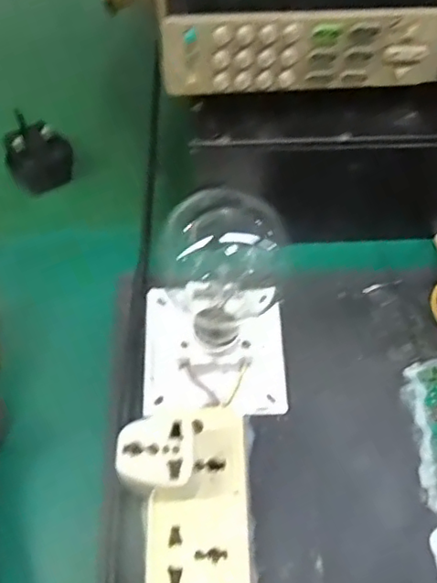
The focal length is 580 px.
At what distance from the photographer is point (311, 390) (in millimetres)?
364

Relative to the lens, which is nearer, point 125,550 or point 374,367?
point 125,550

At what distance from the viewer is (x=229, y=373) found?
36.7 centimetres

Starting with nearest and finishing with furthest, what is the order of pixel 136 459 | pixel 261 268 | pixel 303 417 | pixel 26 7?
1. pixel 136 459
2. pixel 303 417
3. pixel 261 268
4. pixel 26 7

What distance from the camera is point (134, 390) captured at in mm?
360

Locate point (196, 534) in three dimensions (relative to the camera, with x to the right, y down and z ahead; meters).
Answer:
(-0.011, 0.126, 0.296)

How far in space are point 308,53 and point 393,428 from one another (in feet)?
0.734

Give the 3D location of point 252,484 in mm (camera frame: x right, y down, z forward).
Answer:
(20, 114, 337)

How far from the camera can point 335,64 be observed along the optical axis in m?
0.315

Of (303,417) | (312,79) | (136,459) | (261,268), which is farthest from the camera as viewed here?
(261,268)

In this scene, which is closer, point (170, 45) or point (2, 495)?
point (170, 45)

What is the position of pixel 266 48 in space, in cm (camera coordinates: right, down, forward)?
(2.5, -12.5, 30.3)

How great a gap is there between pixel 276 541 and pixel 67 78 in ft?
2.382

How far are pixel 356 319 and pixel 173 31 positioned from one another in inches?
8.41

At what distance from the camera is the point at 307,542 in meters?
0.320

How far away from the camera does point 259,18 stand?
0.959ft

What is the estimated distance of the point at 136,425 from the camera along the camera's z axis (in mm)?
296

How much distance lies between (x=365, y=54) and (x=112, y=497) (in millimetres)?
278

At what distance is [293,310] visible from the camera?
0.391 meters

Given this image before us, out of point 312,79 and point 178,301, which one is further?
point 178,301

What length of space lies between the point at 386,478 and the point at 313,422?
53 millimetres

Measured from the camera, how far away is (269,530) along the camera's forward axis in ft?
1.060
